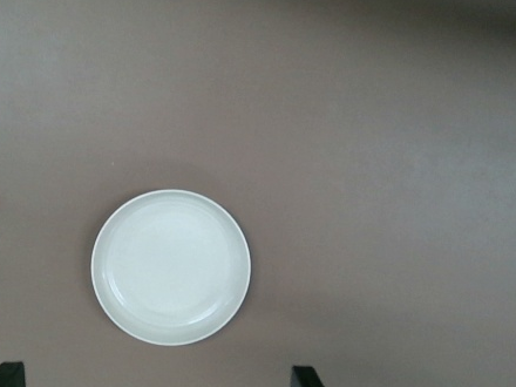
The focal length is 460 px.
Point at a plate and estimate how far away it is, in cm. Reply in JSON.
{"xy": [171, 260], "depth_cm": 58.4}
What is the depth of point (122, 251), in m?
0.581
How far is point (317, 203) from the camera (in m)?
0.586
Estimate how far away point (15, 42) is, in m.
0.560
